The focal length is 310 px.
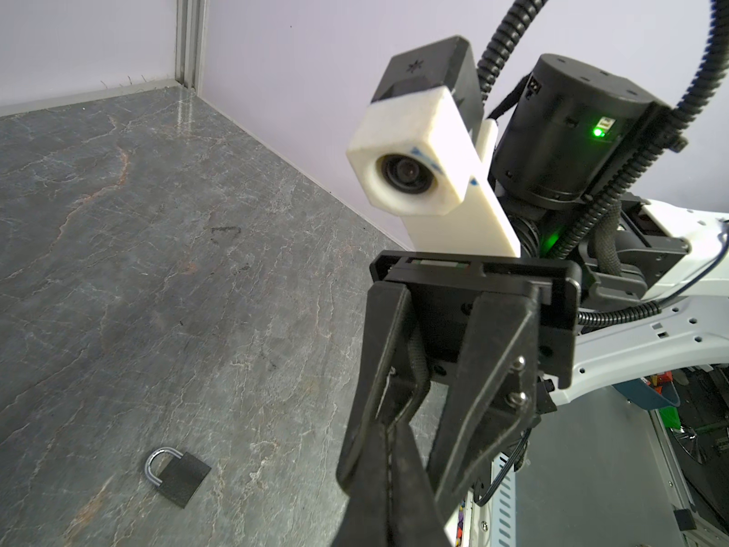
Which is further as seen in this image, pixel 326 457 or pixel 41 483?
pixel 326 457

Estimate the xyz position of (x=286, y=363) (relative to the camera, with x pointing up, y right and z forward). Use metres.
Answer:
(-0.105, -0.097, 0.397)

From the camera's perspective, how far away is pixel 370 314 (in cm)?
13.9

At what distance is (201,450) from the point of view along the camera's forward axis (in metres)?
0.312

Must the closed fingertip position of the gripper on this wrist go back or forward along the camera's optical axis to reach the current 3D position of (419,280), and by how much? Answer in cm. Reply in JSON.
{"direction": "forward", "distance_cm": 4.5}

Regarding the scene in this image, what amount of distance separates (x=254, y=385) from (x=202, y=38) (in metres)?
0.629

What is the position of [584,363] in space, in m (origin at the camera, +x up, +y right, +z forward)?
(-0.094, 0.249, 0.332)

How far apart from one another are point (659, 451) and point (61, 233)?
3.571 feet

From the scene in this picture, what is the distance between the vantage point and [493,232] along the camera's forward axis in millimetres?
121

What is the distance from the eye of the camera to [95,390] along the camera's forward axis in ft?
1.003

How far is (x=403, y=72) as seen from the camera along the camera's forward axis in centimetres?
9.4

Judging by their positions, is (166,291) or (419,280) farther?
(166,291)

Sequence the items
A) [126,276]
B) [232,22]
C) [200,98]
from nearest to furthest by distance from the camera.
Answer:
[126,276]
[232,22]
[200,98]

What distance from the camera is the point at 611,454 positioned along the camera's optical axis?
1.815 ft

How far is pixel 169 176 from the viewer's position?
48.9 cm

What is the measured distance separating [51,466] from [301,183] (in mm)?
489

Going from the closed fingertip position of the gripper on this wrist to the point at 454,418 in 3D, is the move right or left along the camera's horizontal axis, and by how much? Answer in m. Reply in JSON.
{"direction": "right", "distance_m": 0.025}

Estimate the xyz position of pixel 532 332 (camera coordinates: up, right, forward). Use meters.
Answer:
(-0.021, 0.064, 0.113)

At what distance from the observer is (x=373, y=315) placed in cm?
13.8

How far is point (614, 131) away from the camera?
0.439ft

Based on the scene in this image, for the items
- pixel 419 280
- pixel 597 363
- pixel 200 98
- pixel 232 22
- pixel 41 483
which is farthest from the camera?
pixel 200 98

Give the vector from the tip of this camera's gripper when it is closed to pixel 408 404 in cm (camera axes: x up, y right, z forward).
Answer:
(-0.7, 1.5, 4.7)

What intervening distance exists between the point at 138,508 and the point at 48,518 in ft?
0.180

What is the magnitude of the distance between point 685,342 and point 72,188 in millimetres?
721

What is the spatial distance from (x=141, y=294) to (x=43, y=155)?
231 millimetres

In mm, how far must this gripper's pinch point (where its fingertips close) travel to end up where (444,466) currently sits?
21
